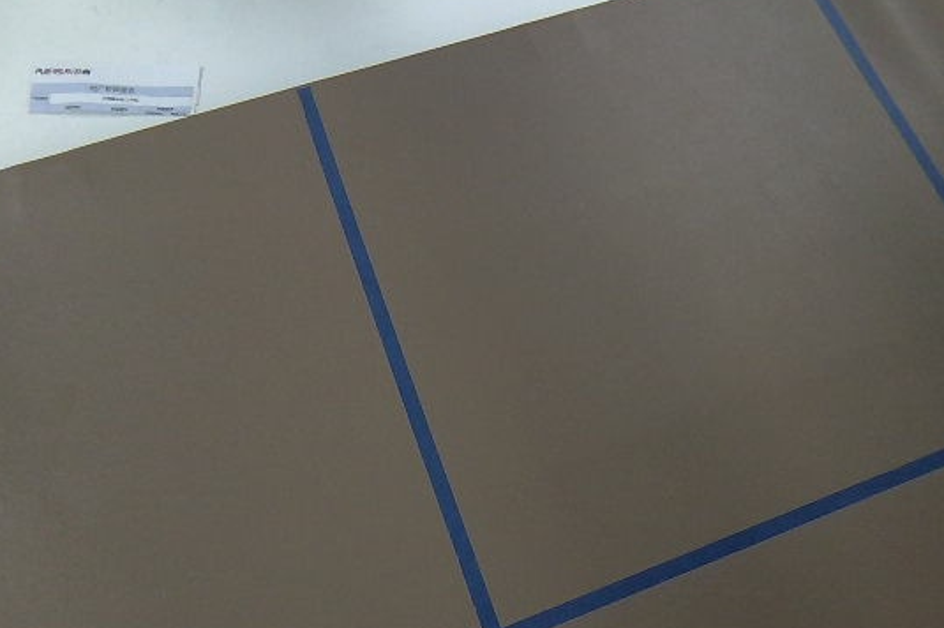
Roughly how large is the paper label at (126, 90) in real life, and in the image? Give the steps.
Physical size ≈ 14.0 cm
Endpoints: (30, 90), (198, 90)
Size in pixels = 198 - 30 = 168 px
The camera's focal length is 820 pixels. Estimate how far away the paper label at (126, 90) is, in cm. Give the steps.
Distance from the camera = focal length * physical size / size in pixels = 820 * 14.0 / 168 = 68.3 cm
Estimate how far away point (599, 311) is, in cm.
54.1
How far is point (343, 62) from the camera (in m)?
0.72
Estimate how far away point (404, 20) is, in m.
0.74
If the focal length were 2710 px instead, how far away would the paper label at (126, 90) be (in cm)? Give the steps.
Distance from the camera = focal length * physical size / size in pixels = 2710 * 14.0 / 168 = 225.8 cm
